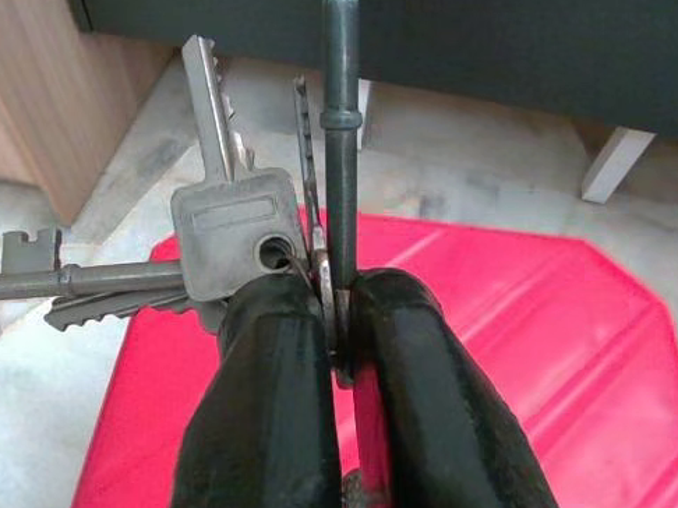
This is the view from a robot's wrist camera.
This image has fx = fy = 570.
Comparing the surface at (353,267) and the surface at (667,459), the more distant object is the surface at (667,459).
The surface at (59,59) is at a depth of 674mm.
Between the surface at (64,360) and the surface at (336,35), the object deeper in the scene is the surface at (64,360).
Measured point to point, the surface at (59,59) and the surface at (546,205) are 708mm apart.
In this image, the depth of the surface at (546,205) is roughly 872mm.
